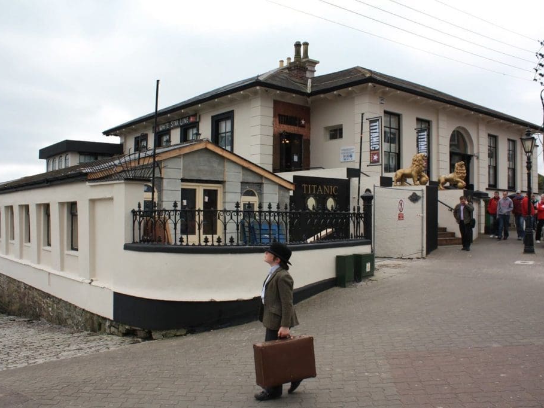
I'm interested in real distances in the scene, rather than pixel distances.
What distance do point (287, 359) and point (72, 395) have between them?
8.97 ft

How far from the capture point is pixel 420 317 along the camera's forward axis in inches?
308

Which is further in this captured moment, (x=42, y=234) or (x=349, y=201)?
(x=349, y=201)

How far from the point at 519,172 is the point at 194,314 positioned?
27.0 metres

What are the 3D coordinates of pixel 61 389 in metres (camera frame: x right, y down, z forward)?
(-2.61, 2.30, 5.94)

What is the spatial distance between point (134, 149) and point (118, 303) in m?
22.5

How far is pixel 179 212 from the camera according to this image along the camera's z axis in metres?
8.47

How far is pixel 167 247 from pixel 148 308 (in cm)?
116

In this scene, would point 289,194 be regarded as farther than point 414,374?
Yes

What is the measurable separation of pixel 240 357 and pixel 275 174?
8324 mm

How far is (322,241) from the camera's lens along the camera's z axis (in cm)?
1034

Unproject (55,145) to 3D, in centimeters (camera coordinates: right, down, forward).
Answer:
(-1646, -443, 3640)

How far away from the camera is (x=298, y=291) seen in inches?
369

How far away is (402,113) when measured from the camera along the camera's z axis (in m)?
20.5

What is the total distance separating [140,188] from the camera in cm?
896

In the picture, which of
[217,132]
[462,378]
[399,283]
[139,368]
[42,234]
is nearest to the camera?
[462,378]

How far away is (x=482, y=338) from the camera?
6.58m

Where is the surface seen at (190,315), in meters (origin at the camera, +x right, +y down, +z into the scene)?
(-1.42, 1.94, 8.31)

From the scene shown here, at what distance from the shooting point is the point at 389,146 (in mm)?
20284

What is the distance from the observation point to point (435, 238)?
15660mm

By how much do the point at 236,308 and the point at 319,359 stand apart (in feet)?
8.57

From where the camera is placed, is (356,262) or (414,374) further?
(356,262)

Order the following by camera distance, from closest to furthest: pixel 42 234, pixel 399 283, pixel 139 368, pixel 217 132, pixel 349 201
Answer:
pixel 139 368
pixel 399 283
pixel 42 234
pixel 349 201
pixel 217 132
